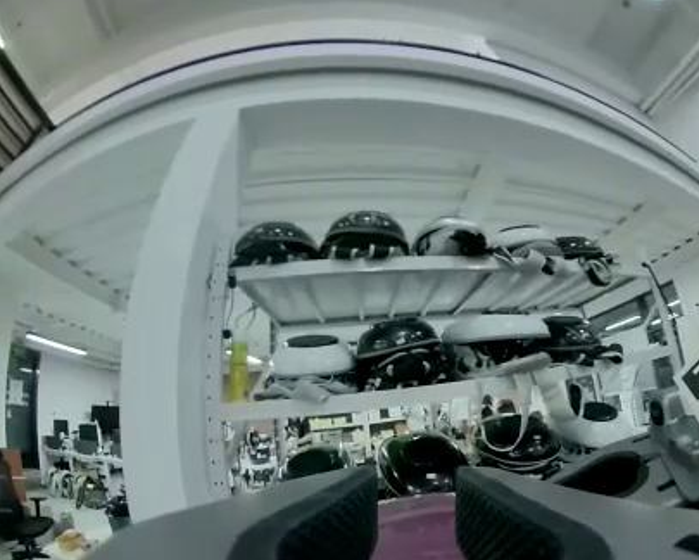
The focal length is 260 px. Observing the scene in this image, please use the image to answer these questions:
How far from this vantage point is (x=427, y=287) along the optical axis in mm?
1047

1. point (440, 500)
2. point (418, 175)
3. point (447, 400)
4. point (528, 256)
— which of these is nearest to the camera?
point (440, 500)

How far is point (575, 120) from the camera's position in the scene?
3.833ft

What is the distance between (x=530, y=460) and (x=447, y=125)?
1499mm

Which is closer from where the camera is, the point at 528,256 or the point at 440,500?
the point at 440,500

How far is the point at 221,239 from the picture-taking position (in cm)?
92.9

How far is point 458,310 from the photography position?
4.244 feet

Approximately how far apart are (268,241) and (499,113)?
3.997 feet

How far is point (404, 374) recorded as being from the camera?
683mm

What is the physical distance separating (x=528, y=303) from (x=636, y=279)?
0.609 meters

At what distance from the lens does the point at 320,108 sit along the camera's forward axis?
44.98 inches

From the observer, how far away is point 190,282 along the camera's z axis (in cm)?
75.8

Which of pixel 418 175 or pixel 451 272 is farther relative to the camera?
pixel 418 175

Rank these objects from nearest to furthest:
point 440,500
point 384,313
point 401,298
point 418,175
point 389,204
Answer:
point 440,500 < point 401,298 < point 384,313 < point 418,175 < point 389,204

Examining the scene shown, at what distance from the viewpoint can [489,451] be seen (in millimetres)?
714

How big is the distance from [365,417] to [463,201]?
14.631ft

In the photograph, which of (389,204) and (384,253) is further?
(389,204)

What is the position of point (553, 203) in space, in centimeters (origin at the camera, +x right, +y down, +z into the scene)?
(172.6, -77.8, 188.3)

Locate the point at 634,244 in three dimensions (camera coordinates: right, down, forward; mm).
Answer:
(3544, -705, 2182)

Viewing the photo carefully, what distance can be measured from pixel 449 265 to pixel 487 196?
1.333 m

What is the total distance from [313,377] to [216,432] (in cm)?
32.4

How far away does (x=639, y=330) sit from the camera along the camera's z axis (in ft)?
9.449

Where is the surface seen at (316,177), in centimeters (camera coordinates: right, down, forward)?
(-23.6, -70.4, 184.1)
